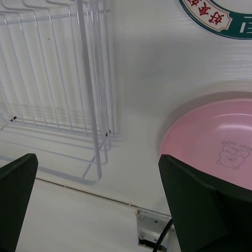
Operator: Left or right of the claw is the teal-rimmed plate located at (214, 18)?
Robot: right
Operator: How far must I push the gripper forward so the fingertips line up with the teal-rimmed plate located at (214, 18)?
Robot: 15.2 cm
